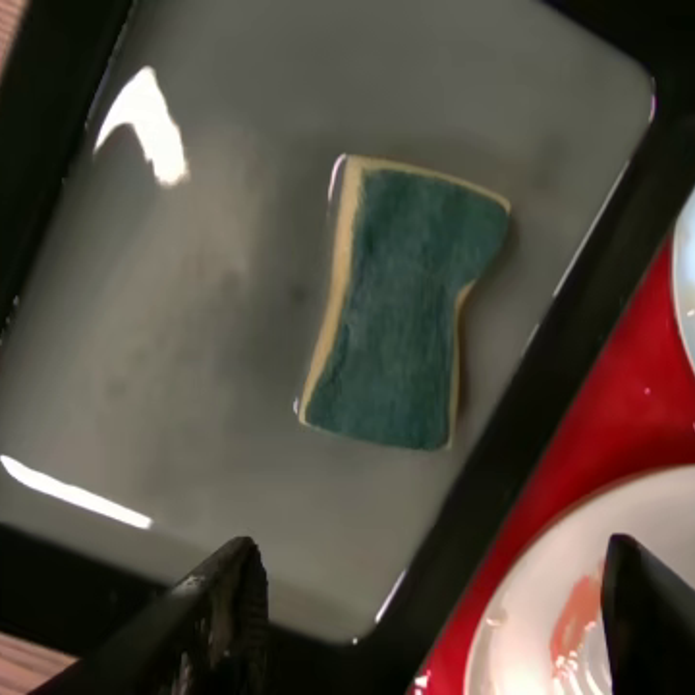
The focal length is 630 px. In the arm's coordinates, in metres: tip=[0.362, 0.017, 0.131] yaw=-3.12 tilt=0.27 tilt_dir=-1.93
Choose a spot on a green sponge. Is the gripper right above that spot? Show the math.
Green sponge: pixel (419, 222)
Where the gripper would land: (397, 382)
Error right in the image ≈ 0.007 m
Error up in the image ≈ 0.051 m
Image right, in the arm's axes = (cos(yaw), sin(yaw)) = (cos(-3.12), sin(-3.12)) = (-1.000, -0.022)
Image up, in the arm's axes = (-sin(yaw), cos(yaw)) = (0.022, -1.000)
Move = error right * image right + error up * image up = 0.007 * (-1.000, -0.022) + 0.051 * (0.022, -1.000) = (-0.006, -0.051) m
New position = tip + move = (0.362, 0.017) + (-0.006, -0.051) = (0.356, -0.034) m
Length of the move = sqrt((-0.006)^2 + (-0.051)^2) = 0.051 m
Lined up (within 0.02 m)? 0.051 >= 0.02, so no
